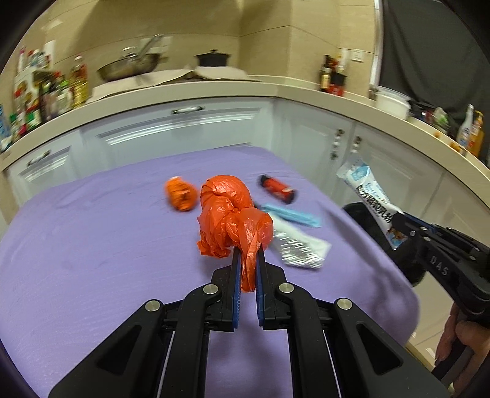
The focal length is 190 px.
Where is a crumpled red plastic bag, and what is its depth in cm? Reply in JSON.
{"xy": [232, 214], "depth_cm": 12.8}
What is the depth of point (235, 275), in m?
0.09
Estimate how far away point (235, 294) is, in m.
0.08
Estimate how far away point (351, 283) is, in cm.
18.4
